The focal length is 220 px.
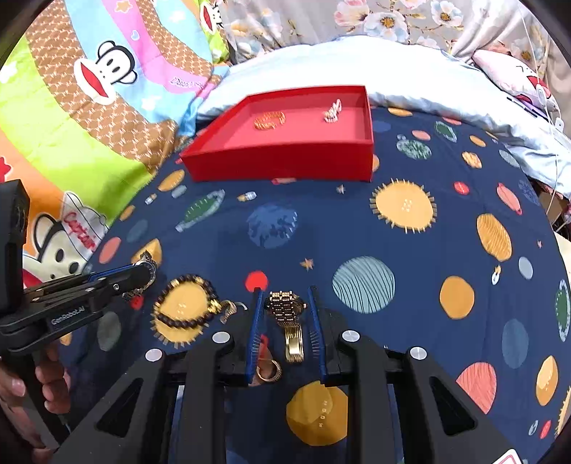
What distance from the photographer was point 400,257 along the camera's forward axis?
168mm

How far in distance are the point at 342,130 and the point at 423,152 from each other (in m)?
0.129

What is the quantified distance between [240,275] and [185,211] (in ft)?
0.435

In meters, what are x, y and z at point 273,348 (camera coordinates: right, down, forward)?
(-0.009, 0.084, 0.146)

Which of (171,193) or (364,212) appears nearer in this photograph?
(364,212)

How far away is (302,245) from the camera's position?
19.7cm

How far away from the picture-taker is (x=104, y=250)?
0.264 m

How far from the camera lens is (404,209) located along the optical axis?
7.77 inches

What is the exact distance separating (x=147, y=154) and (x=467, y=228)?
0.531m

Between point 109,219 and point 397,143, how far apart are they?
0.489 m

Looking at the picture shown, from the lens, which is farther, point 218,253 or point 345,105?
point 345,105

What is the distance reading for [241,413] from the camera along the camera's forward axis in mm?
117

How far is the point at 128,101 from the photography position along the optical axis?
0.380 metres

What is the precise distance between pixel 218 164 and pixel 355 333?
0.820 ft

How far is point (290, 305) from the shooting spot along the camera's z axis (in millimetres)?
118

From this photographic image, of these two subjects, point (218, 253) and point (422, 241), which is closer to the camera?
point (422, 241)

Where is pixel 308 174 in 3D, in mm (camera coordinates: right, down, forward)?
(25, -65, 244)

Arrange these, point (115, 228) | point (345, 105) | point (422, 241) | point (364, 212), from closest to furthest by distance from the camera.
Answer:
point (422, 241), point (364, 212), point (115, 228), point (345, 105)

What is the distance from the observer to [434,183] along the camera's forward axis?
210 millimetres

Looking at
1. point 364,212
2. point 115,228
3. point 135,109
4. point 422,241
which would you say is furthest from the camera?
point 135,109

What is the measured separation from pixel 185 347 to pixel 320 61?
2.705 feet

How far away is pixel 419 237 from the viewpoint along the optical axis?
0.574 feet

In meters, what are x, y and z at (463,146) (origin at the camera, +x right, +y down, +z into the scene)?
(0.278, -0.138, 0.250)
